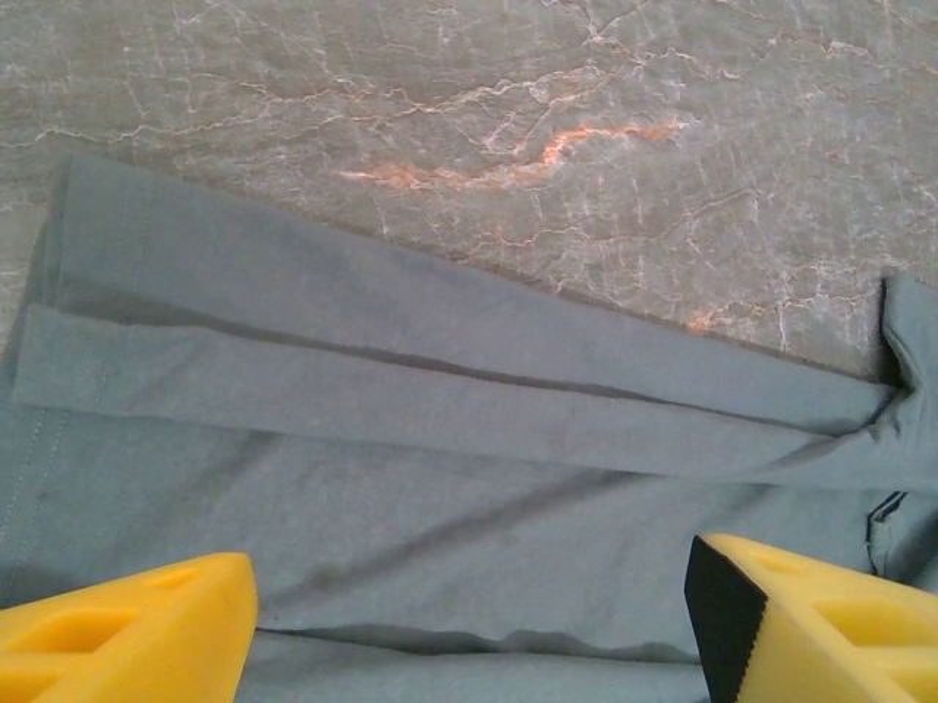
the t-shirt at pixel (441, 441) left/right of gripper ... left
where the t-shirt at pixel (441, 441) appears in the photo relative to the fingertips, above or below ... above
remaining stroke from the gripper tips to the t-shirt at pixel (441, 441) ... 13 centimetres
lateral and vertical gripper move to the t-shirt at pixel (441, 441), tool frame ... 1 centimetre left, 6 centimetres down
